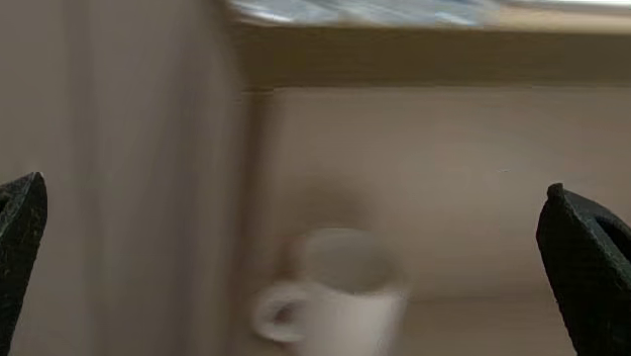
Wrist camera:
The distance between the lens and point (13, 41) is 420 mm.
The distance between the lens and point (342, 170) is 538 mm.
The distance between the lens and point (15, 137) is 458 mm.
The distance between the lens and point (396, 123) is 518 mm.
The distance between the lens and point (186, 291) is 552 mm.
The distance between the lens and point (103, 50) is 435 mm.
